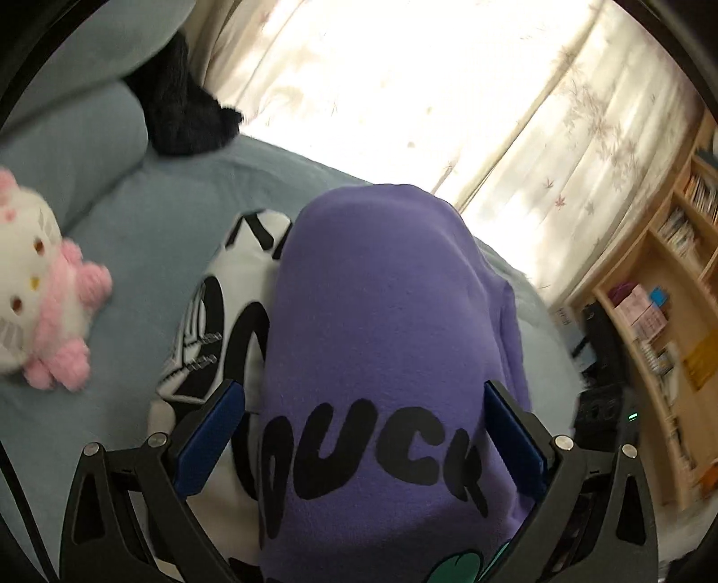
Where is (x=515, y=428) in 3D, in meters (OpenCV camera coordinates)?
(0.052, 0.041, 0.075)

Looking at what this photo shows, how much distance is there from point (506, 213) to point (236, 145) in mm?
940

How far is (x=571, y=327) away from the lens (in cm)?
108.4

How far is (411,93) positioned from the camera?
62.3cm

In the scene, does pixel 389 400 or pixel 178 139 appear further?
pixel 178 139

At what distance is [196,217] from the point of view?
0.44 m

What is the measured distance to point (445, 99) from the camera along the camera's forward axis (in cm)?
63.4

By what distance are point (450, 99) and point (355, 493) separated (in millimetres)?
921

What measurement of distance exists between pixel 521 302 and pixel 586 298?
0.56 m

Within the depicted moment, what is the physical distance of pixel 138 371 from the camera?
0.789 feet

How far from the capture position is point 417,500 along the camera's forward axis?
0.07 m

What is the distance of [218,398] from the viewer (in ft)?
0.30

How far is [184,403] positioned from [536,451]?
0.586ft

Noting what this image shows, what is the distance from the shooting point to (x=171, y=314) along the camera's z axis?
31.1 cm

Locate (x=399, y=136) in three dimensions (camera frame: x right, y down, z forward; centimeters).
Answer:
(11.8, -50.4, 71.6)

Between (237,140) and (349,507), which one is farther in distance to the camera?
(237,140)

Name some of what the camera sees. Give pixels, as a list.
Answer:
- thickly folded purple sweatshirt (382, 314)

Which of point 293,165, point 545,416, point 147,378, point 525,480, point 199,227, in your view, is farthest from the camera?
point 293,165
